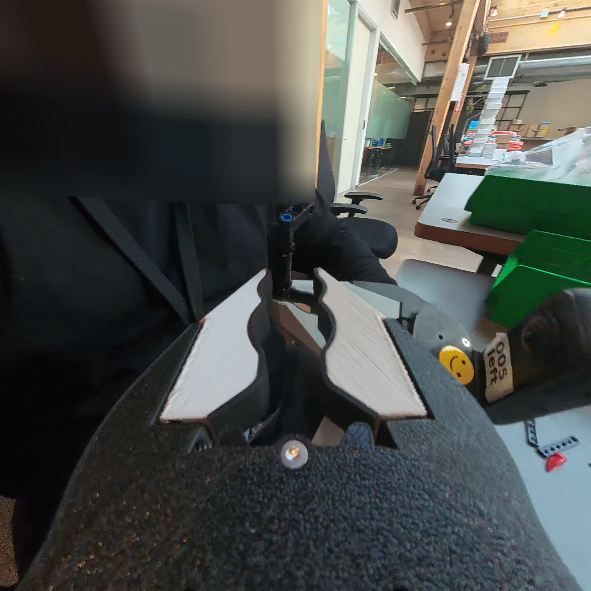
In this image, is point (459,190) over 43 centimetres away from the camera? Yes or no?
Yes
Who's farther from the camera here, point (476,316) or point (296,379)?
point (476,316)
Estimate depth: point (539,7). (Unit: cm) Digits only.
461.4
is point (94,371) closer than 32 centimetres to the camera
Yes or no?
Yes
